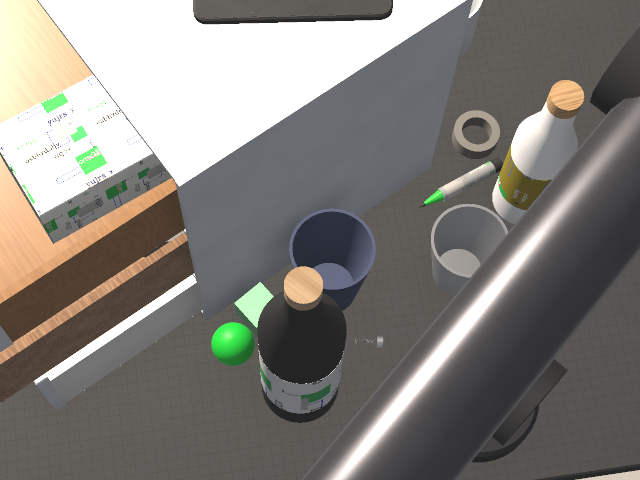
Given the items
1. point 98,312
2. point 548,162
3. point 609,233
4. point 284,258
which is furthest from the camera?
point 284,258

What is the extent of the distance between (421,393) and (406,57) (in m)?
0.393

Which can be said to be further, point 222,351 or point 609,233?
point 222,351

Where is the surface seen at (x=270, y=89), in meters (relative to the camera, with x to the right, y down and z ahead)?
(-0.039, -0.117, 0.952)

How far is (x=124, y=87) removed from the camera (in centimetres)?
95.0

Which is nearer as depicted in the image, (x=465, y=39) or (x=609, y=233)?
(x=609, y=233)

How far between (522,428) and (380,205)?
0.911 ft

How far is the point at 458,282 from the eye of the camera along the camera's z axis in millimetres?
1188

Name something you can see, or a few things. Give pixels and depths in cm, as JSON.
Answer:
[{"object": "bottle", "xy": [538, 151], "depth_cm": 113.5}]

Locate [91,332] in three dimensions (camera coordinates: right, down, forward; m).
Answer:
(-0.202, 0.082, 1.081)

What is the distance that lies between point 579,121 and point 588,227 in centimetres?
63.4

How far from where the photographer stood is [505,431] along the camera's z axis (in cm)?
105.5

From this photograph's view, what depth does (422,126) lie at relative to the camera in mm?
1171

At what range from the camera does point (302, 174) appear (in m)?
1.068

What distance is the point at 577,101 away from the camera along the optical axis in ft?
3.514

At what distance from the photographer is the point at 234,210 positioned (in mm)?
1033

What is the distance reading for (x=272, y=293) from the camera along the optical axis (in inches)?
48.96

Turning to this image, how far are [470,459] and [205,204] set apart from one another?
365 millimetres
